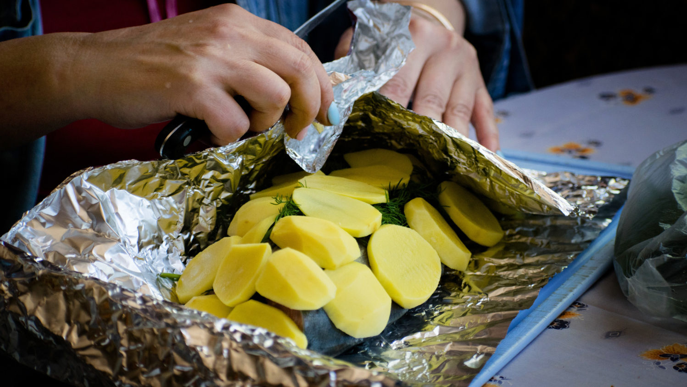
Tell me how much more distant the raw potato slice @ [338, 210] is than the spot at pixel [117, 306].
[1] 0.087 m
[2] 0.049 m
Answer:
[1] 0.087 m
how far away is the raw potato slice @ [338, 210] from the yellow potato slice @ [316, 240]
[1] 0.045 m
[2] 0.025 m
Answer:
[1] 0.045 m
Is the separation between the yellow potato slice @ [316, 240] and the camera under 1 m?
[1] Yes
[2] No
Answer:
[1] Yes
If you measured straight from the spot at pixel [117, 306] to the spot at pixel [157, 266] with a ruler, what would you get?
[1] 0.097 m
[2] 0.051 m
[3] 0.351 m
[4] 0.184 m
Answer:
[1] 0.097 m
